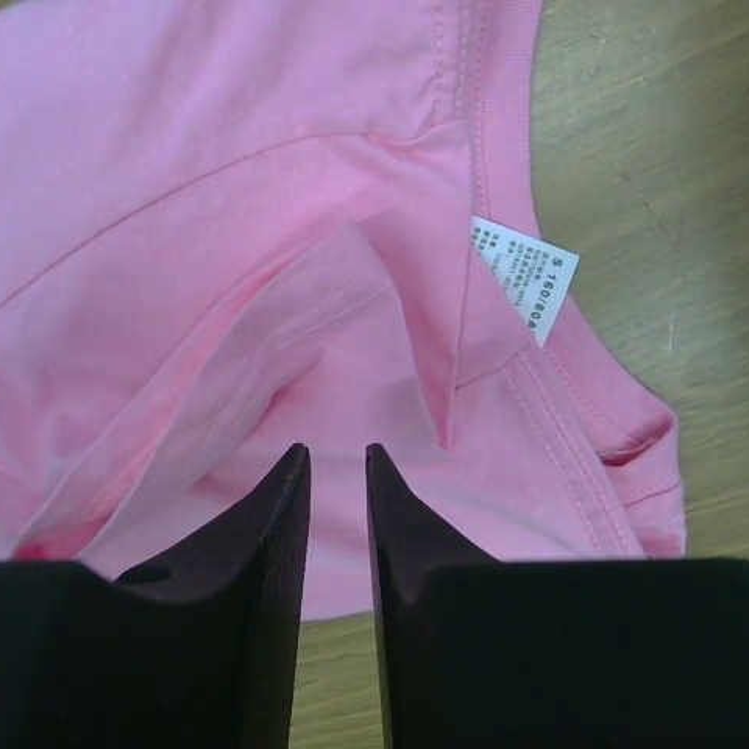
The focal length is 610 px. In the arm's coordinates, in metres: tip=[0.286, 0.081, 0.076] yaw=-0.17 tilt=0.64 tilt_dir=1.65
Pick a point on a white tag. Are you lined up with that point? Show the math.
White tag: pixel (534, 272)
Going straight down, the gripper lands at: (365, 405)
Offset right in the image ≈ 0.050 m
Offset up in the image ≈ 0.041 m
Image right, in the arm's axes = (cos(yaw), sin(yaw)) = (cos(-0.17), sin(-0.17)) = (0.986, -0.169)
Image up, in the arm's axes = (-sin(yaw), cos(yaw)) = (0.169, 0.986)
Move = offset right · image right + offset up · image up = 0.050 · (0.986, -0.169) + 0.041 · (0.169, 0.986) = (0.056, 0.032) m
Target = tip + move = (0.286, 0.081) + (0.056, 0.032) = (0.342, 0.113) m
Length of the move = √(0.056² + 0.032²) = 0.064 m
Lined up (within 0.02 m)? 0.064 ≥ 0.02, so no
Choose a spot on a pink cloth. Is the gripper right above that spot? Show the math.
Pink cloth: pixel (163, 230)
Going straight down, the gripper lands at: (365, 405)
Offset right in the image ≈ -0.064 m
Offset up in the image ≈ 0.054 m
Image right, in the arm's axes = (cos(yaw), sin(yaw)) = (cos(-0.17), sin(-0.17)) = (0.986, -0.169)
Image up, in the arm's axes = (-sin(yaw), cos(yaw)) = (0.169, 0.986)
Move = offset right · image right + offset up · image up = -0.064 · (0.986, -0.169) + 0.054 · (0.169, 0.986) = (-0.054, 0.064) m
Target = tip + move = (0.286, 0.081) + (-0.054, 0.064) = (0.232, 0.145) m
Length of the move = √((-0.054)² + 0.064²) = 0.084 m
Lined up (within 0.02 m)? 0.084 ≥ 0.02, so no
